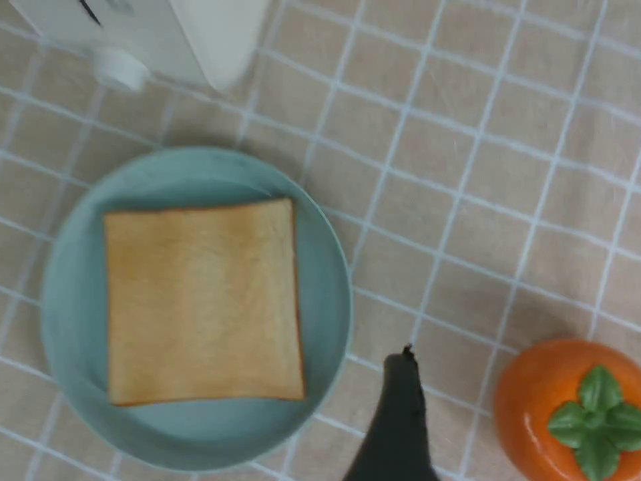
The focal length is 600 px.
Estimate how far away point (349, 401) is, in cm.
36.3
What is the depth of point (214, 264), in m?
0.361
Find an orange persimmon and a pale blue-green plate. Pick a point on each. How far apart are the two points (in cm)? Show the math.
Orange persimmon: pixel (543, 375), depth ≈ 30.4 cm
Pale blue-green plate: pixel (205, 435), depth ≈ 36.3 cm
Difference across the image ≈ 18.7 cm
Depth difference = 36.3 − 30.4 = 5.9 cm
Distance = √(difference across the image² + depth difference²) = √(18.7² + 5.9²) = 19.6 cm
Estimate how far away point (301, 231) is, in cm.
37.1
